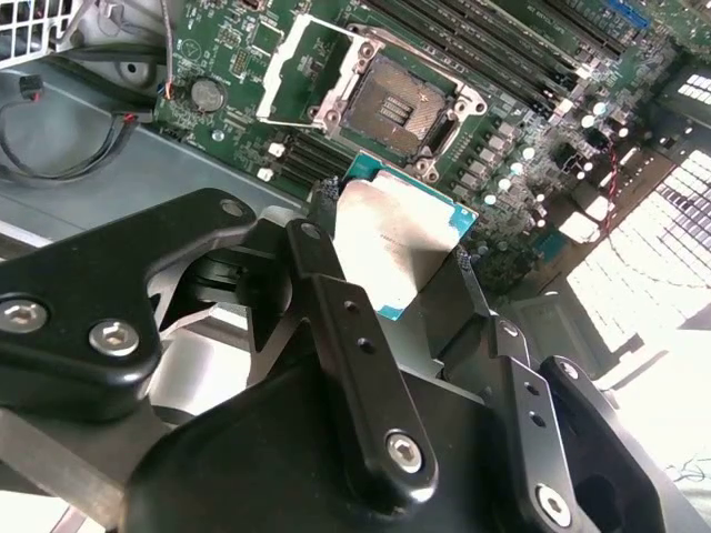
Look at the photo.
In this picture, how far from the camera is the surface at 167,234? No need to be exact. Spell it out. Nine centimetres.
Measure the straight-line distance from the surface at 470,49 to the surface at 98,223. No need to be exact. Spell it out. Twenty-three centimetres.
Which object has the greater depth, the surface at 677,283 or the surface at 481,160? The surface at 481,160.
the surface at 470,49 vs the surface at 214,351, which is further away The surface at 214,351.
